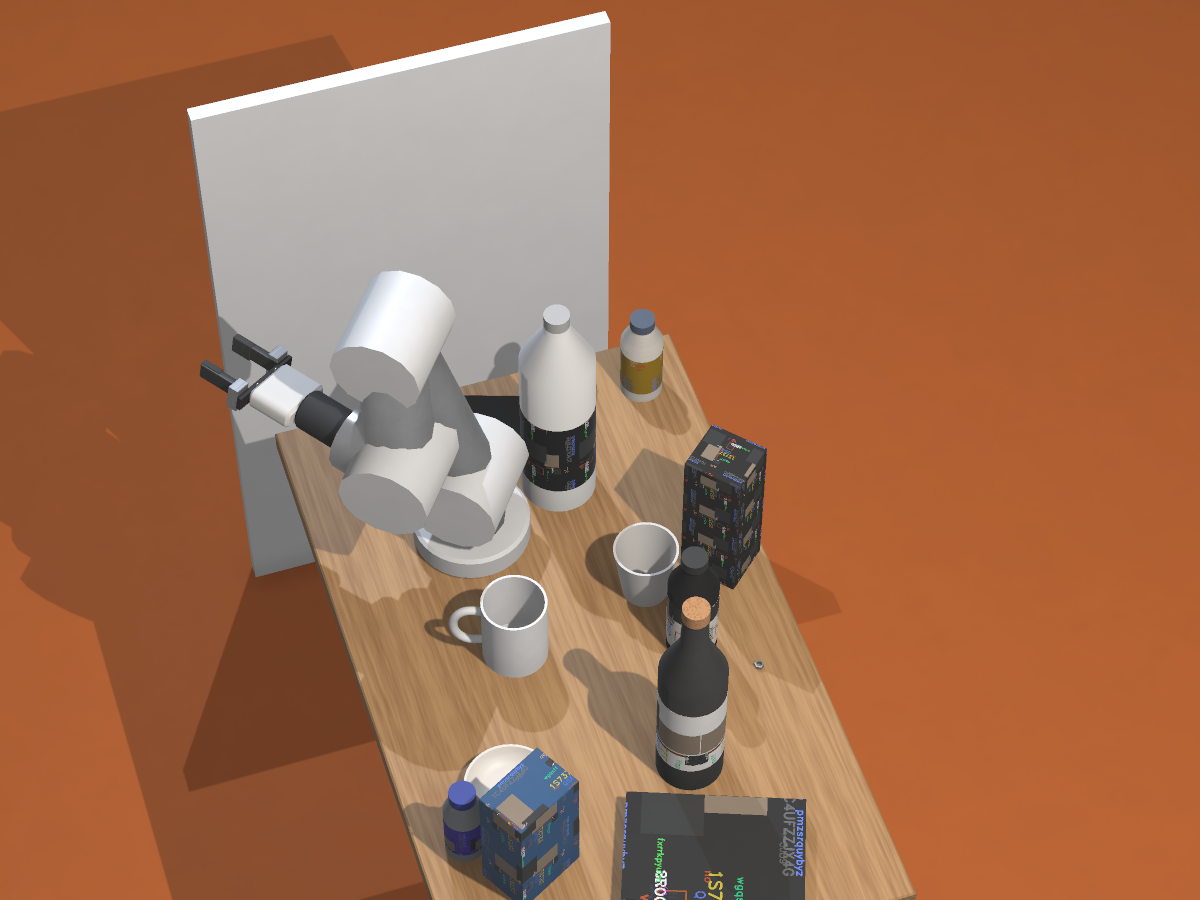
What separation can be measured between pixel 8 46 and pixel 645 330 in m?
1.760

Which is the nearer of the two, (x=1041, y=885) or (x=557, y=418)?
(x=557, y=418)

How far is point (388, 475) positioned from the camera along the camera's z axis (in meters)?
3.566

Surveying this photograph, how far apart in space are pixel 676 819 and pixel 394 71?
3.193 feet

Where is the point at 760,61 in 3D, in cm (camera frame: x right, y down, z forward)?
(25.6, -61.9, 519.1)

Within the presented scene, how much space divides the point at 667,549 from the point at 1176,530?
3.811ft

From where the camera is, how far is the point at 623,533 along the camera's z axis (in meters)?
3.727

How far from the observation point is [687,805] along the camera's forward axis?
356.6 centimetres

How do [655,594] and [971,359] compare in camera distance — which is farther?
[971,359]

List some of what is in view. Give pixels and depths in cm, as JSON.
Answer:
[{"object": "bottle", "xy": [691, 703], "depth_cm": 346.9}, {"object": "cup", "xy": [645, 562], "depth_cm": 377.7}]

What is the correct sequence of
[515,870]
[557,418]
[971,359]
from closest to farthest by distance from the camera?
[515,870] → [557,418] → [971,359]

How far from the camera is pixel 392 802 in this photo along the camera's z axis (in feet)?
14.311

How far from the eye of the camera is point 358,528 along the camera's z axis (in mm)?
3825

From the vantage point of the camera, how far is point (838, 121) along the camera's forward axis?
511.3 centimetres

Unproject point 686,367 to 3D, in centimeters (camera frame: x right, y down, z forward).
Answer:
(12.8, -12.2, 481.4)

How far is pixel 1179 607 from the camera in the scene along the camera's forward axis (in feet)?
14.948

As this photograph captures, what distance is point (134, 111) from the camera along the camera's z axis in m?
5.122

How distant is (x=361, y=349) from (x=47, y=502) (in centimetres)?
127.7
